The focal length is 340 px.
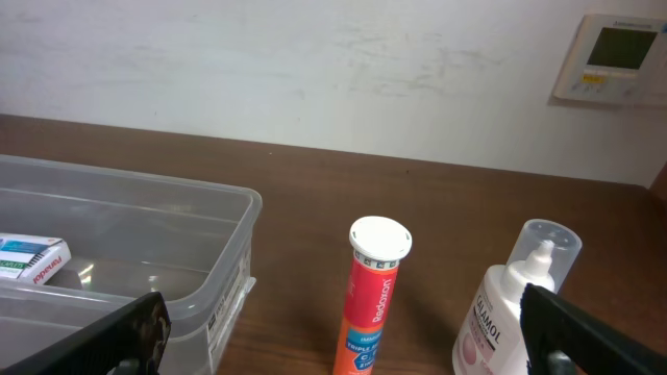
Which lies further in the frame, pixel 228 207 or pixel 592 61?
pixel 592 61

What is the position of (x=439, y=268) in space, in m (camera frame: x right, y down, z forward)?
(0.121, 0.091, 0.375)

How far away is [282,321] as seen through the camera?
0.29 metres

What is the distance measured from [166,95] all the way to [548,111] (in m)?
0.67

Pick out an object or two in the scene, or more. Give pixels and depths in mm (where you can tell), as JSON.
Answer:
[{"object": "white-capped orange tube", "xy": [377, 297], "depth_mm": 191}, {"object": "clear bottle", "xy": [495, 311]}, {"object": "clear rectangular plastic tub", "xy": [235, 248]}]

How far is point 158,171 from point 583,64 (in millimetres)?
665

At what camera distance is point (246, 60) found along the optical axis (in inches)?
22.27

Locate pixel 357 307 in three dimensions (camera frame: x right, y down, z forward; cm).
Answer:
(1.6, 7.2, 20.0)

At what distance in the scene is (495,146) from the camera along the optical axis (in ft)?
1.98

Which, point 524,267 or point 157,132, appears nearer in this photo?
point 524,267

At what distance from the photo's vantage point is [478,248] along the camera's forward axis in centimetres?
41.3

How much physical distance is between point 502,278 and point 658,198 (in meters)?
0.60

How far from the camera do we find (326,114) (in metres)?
0.60

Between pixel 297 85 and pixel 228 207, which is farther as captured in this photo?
pixel 297 85

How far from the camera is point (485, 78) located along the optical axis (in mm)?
548

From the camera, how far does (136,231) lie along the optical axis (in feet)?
1.04

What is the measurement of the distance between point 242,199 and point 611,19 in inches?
22.70

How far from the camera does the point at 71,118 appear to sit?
638 millimetres
